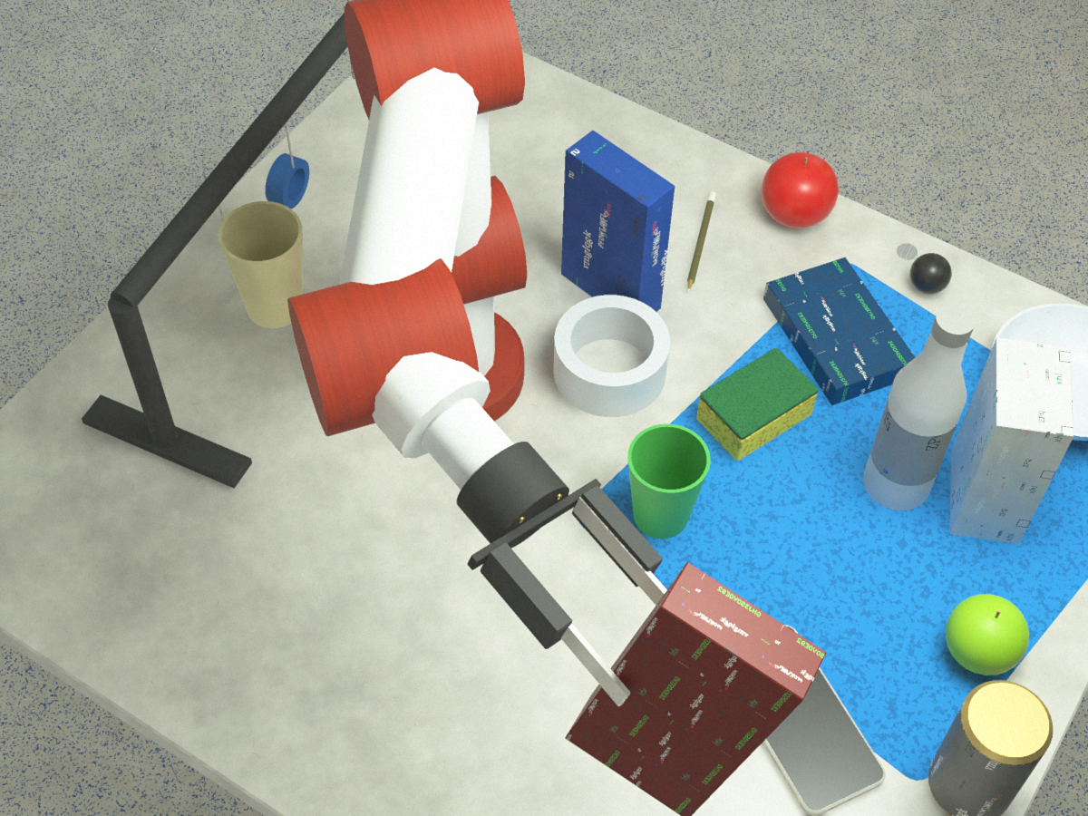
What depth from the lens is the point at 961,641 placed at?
1258 mm

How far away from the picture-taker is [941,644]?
1.306 metres

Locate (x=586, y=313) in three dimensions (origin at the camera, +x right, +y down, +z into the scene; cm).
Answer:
(3.9, -8.7, 144.5)

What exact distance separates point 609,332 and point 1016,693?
1.703ft

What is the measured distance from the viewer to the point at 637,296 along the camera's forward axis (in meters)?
1.457

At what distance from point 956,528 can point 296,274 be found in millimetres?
614

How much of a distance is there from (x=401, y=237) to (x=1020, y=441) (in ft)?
1.729

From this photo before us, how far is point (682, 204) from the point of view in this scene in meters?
1.591

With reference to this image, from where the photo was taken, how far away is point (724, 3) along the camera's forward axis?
2.796 metres

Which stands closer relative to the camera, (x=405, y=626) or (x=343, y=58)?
(x=405, y=626)

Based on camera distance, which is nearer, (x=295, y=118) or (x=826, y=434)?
(x=826, y=434)

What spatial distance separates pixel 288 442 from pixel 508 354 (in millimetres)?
213

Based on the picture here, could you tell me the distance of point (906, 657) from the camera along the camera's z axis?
1.298m

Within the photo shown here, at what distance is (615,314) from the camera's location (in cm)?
145.8

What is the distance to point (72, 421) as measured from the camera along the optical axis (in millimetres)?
1426

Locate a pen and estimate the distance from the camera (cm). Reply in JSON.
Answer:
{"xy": [701, 239], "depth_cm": 155.4}

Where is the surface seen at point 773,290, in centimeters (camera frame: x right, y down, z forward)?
(21.8, -11.2, 149.2)

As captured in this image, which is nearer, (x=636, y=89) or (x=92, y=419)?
(x=92, y=419)
